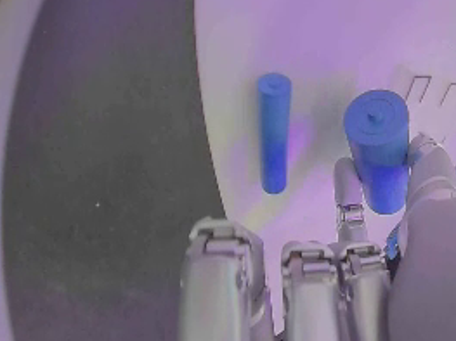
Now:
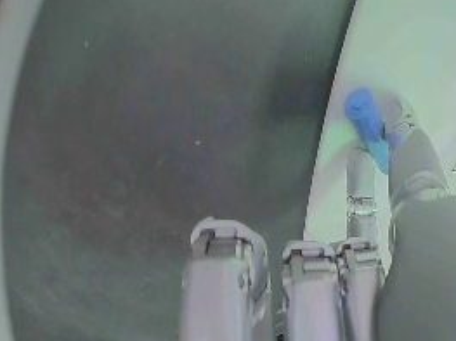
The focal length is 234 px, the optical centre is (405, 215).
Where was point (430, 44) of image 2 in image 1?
[316, 22]
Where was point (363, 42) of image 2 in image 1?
[230, 50]
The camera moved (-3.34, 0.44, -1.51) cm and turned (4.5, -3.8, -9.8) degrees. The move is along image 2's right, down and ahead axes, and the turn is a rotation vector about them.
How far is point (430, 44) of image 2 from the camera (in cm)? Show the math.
In image 1: (316, 22)
Lens distortion: too large to triangulate
Estimated depth ≈ 10.4 cm
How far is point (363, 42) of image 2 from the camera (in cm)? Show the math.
In image 1: (230, 50)
Lens distortion: too large to triangulate
Estimated depth ≈ 8.6 cm
